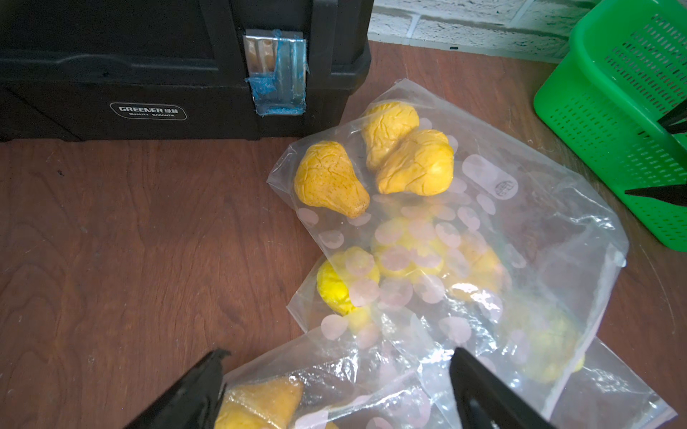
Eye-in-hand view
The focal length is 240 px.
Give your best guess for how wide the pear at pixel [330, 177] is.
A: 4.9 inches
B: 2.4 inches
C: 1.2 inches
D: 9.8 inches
B: 2.4 inches

